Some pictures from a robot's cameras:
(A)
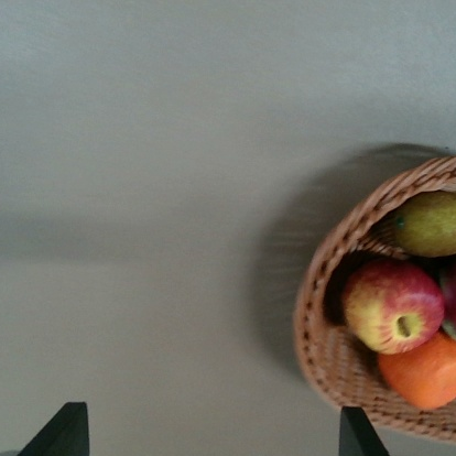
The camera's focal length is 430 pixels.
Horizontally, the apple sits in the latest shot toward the right.
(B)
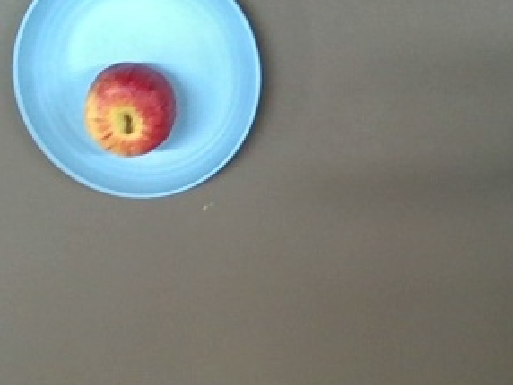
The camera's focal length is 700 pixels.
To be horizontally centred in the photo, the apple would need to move right.
